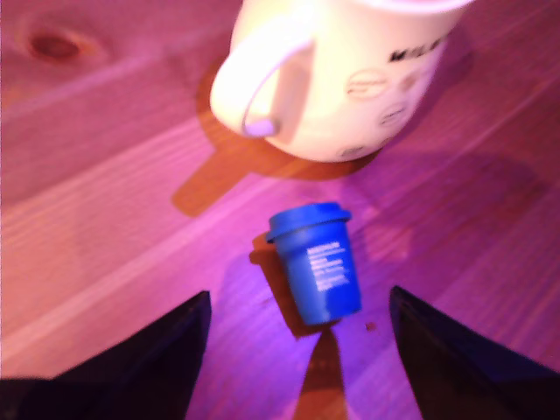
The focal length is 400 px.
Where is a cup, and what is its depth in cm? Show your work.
Location: (308, 234)
Opposite edges: (305, 205), (319, 322)
Size in pixels = √((319 − 305)² + (322 − 205)²) = 118 px
Actual size ≈ 4.3 cm
Depth = focal length × actual size / size in pixels = 400 × 4.3 / 118 = 14.6 cm
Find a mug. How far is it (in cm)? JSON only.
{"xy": [324, 78], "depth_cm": 14.3}
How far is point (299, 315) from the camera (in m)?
0.166
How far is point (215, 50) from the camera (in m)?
0.217
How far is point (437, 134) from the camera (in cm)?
22.2
